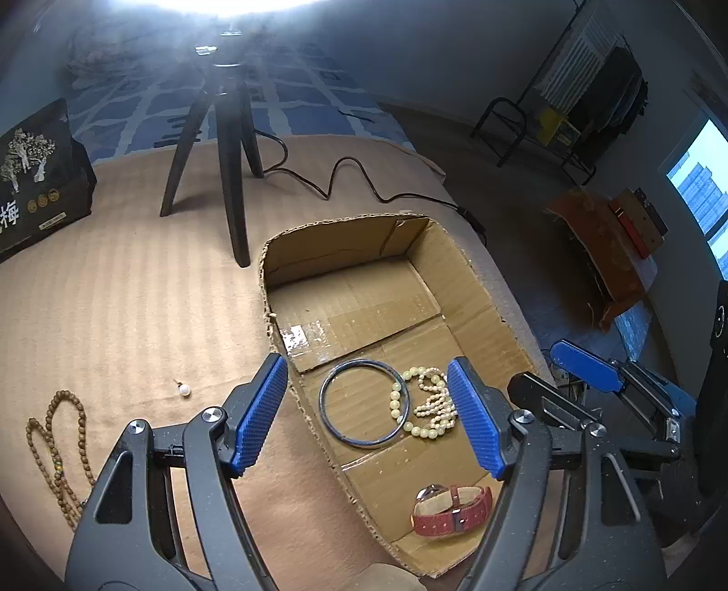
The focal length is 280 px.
### For my depth test, please say which of the black tripod located at (x=227, y=150) and the open cardboard box located at (x=345, y=245) is the farther object.
The open cardboard box

### What is the Euclidean distance between the black tripod located at (x=227, y=150) and pixel (x=172, y=141)?
260 millimeters

### Give me the direct distance from pixel (x=195, y=324) to the small pearl earring located at (x=184, y=389).
56 millimeters

### The red-strapped watch located at (x=450, y=505) from the open cardboard box located at (x=345, y=245), distance?
236 millimeters

### What's the z-distance of pixel (x=218, y=321) from the camera?
207 millimeters

### please estimate depth for pixel (x=361, y=403)
205 millimeters

